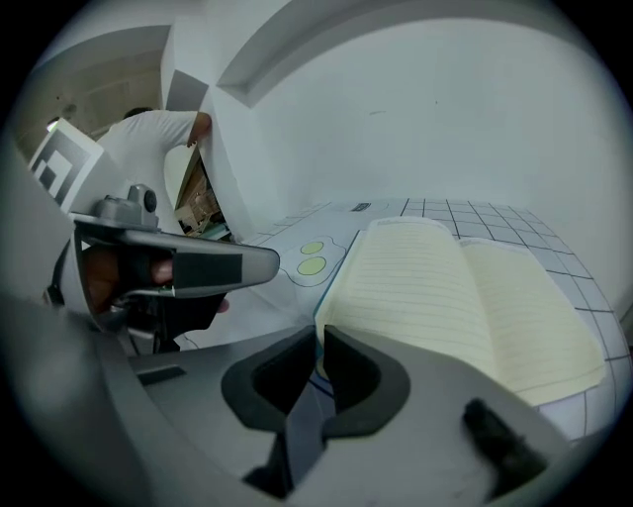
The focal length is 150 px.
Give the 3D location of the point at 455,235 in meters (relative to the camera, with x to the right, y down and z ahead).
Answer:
(0.233, -0.028, 0.200)

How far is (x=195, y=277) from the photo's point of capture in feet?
0.223

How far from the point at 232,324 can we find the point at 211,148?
886 millimetres

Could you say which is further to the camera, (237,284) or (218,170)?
(218,170)

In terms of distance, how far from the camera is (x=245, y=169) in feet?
2.007

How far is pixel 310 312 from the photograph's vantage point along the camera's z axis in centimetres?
15.3

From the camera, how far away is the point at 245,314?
0.558ft

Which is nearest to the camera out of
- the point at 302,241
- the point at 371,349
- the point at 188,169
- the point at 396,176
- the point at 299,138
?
the point at 371,349

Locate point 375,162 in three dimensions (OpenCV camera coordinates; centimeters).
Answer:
(18.6, -28.9, 42.7)

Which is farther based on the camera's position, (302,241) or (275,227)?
(275,227)

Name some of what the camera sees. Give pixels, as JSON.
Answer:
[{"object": "notebook", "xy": [455, 298]}]

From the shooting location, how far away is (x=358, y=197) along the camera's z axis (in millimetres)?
526

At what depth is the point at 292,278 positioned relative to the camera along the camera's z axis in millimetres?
214

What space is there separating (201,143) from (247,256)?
104.4 cm

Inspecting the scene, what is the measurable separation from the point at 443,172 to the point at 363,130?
0.275 meters

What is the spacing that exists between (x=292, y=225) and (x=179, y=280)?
1.315 ft

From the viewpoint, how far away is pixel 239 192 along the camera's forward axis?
0.626m

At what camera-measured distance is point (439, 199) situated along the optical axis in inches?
14.24
